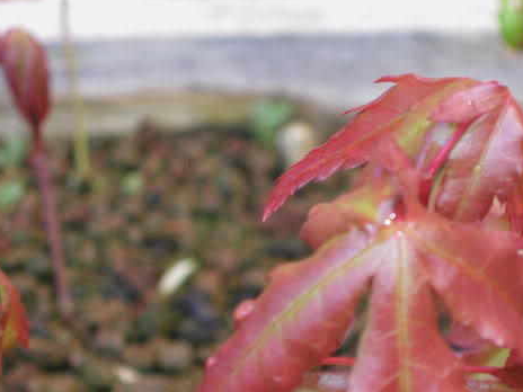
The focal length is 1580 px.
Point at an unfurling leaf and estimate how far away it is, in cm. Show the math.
Position in the image: (26, 74)
Endpoints: (14, 27), (38, 140)
Span in the image = sqrt((38 - 14)**2 + (140 - 27)**2) = 116 px
True span ~ 1.3 cm
Depth = focal length * true span / span in the image = 1580 * 1.3 / 116 = 17.7 cm
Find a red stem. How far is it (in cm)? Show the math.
Position in the image: (52, 228)
Endpoints: (36, 140), (68, 315)
Span in the image = sqrt((68 - 36)**2 + (315 - 140)**2) = 178 px
True span ~ 2.2 cm
Depth = focal length * true span / span in the image = 1580 * 2.2 / 178 = 19.5 cm
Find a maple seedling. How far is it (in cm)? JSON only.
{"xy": [432, 336], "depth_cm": 11.1}
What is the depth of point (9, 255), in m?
0.211
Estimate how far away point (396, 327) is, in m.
0.111
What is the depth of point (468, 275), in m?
0.112
